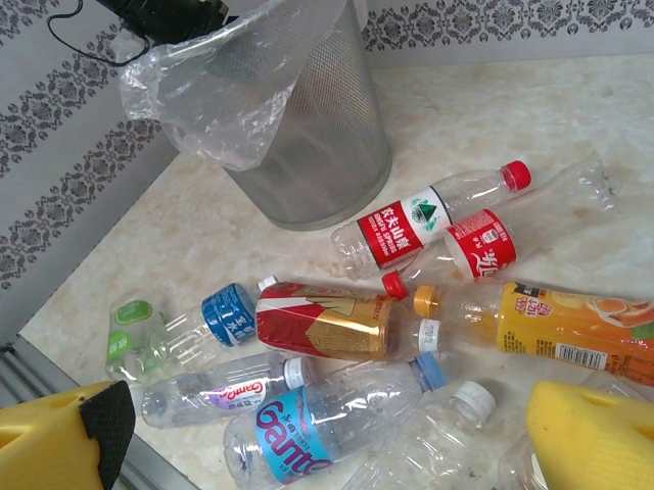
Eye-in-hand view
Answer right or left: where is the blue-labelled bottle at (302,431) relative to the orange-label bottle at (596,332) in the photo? left
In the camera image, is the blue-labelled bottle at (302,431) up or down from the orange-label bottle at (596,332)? down
